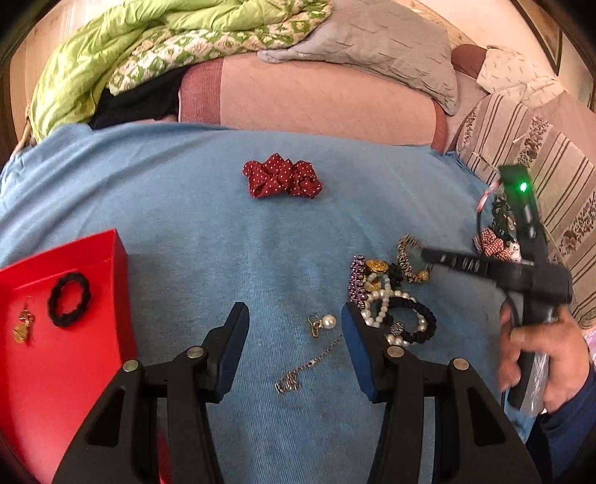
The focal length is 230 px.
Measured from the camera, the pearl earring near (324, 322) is 179 mm away.
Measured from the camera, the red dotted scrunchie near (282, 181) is 261 mm away.
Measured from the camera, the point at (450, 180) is 464 mm away.
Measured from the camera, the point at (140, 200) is 233 mm away.
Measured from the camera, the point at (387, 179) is 381 mm away.
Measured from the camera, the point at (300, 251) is 231 mm away.
